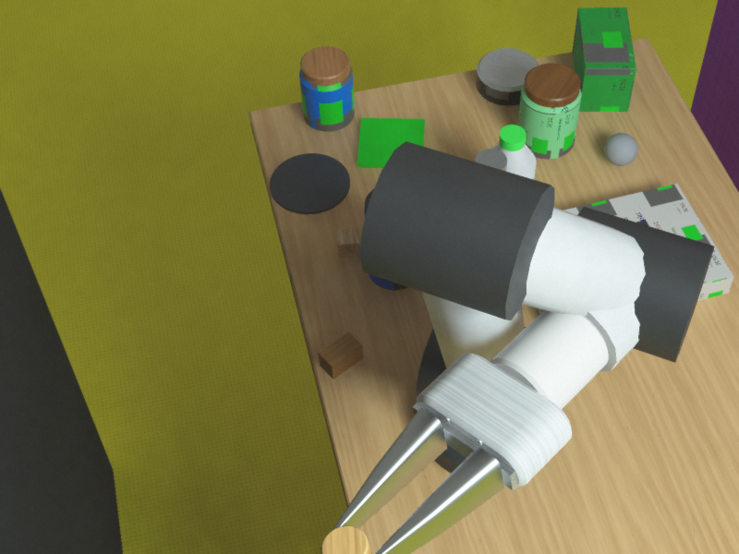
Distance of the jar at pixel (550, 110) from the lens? 1.46m
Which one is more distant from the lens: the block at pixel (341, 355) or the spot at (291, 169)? The spot at (291, 169)
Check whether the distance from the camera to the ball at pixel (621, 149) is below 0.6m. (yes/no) No
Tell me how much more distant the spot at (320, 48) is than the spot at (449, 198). 0.70m
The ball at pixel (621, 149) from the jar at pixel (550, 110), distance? 0.11m
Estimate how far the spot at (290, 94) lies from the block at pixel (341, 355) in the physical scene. 1.62m
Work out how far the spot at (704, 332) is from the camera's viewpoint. 1.36m
